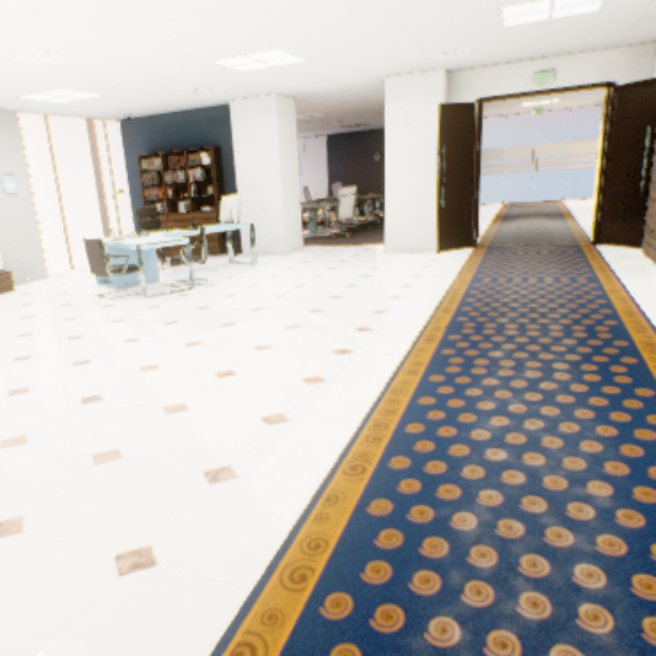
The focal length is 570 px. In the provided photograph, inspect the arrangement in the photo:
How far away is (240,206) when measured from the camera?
415 inches

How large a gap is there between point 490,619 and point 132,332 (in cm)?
498

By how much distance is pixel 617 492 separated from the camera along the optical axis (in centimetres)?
270

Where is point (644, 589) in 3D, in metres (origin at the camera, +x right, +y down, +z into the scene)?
(1.09, 0.92, 2.08)

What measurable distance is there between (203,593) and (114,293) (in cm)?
716

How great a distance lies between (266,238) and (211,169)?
5.95 feet

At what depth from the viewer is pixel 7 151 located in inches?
378

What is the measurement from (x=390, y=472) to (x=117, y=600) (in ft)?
4.76

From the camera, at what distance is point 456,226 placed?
1066 cm

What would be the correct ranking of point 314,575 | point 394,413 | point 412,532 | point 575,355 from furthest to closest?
point 575,355 → point 394,413 → point 412,532 → point 314,575

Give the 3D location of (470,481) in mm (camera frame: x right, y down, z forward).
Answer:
(671, 751, 2806)

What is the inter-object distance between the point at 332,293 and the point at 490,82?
5243 mm

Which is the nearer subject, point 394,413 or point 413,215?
point 394,413

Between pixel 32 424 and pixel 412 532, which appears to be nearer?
pixel 412 532

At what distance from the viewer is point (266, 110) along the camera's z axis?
11.0 metres

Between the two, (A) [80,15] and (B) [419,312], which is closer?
(A) [80,15]

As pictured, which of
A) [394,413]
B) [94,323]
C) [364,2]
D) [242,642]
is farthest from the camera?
[94,323]

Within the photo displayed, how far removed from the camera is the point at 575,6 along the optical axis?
6742 millimetres

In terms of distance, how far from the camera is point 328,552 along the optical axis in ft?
7.46

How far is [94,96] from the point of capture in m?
9.17

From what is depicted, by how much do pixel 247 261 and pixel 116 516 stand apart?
28.9 ft

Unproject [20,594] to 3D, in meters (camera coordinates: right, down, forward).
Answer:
(-1.20, 1.04, 2.02)

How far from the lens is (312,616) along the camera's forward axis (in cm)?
193
